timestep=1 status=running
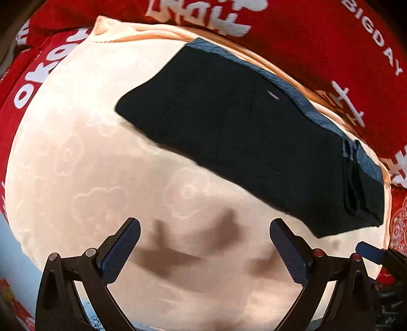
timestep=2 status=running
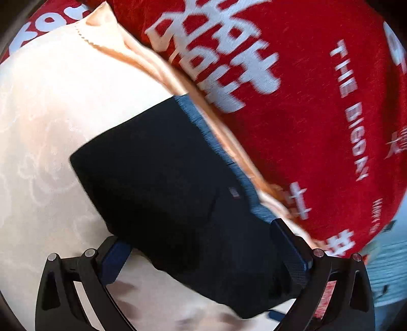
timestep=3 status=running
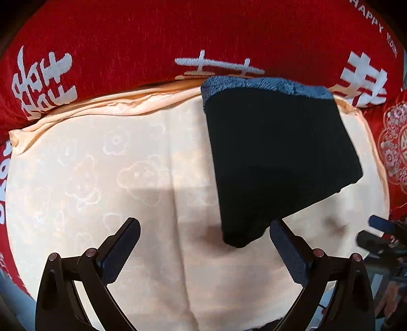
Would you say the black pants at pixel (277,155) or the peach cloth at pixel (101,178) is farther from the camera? The peach cloth
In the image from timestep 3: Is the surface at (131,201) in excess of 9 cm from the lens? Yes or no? Yes
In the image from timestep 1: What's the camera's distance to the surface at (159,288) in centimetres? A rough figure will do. 14 cm
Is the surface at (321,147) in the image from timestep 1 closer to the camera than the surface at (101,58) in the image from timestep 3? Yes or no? No
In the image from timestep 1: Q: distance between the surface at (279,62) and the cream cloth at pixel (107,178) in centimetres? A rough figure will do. 30 cm
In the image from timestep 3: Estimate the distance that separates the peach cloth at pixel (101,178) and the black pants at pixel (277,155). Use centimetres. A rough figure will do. 23 cm
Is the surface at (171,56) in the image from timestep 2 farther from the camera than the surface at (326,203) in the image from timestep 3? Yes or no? No
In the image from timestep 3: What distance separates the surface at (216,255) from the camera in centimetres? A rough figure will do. 20 cm
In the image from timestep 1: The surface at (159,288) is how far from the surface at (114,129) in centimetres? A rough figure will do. 18 cm
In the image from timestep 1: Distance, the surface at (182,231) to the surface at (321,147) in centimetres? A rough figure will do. 24 cm
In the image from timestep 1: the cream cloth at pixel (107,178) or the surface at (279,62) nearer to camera The cream cloth at pixel (107,178)
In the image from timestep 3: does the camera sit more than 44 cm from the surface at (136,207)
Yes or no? No
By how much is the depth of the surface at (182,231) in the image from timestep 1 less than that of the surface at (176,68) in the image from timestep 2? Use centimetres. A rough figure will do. 3 cm
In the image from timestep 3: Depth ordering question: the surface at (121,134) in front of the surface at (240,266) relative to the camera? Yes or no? No
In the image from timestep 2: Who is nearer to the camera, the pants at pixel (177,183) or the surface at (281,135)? The pants at pixel (177,183)
